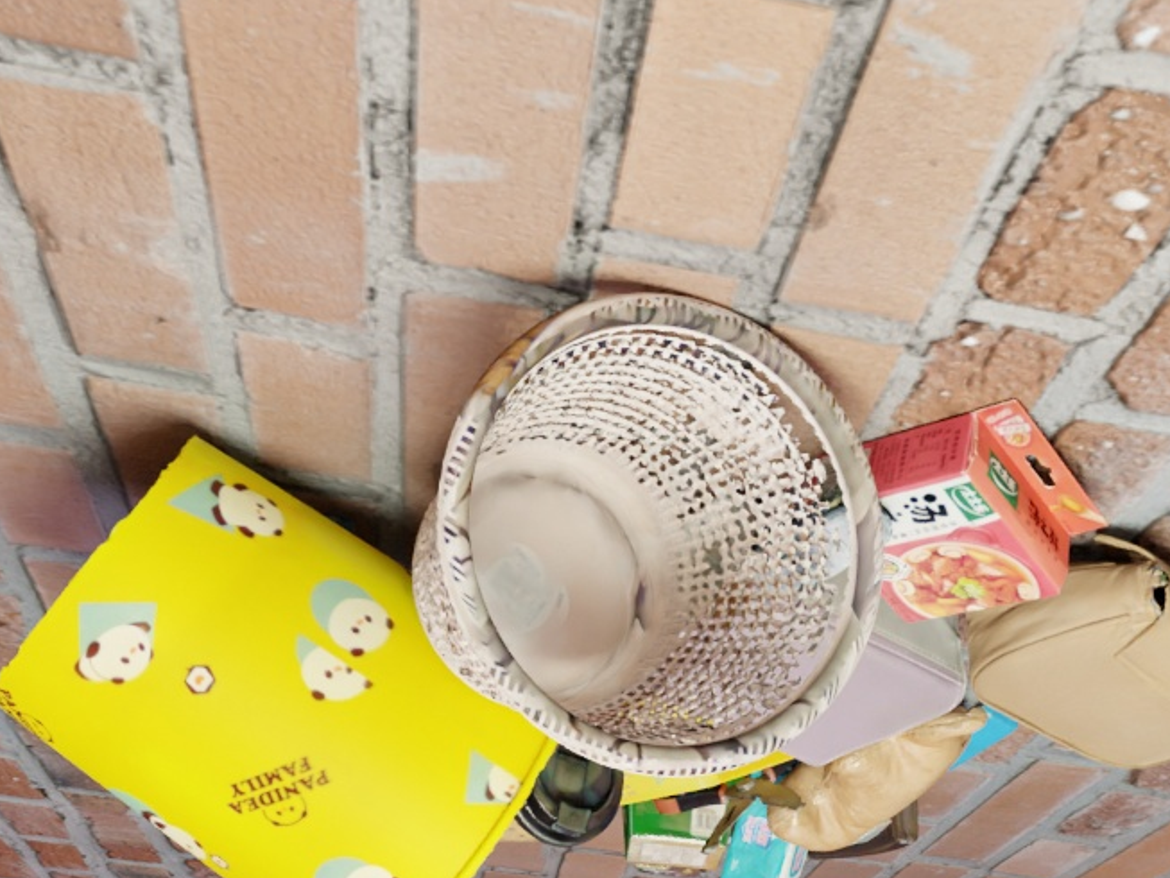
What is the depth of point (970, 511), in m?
0.882
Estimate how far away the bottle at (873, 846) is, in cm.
142.8
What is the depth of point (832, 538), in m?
0.868
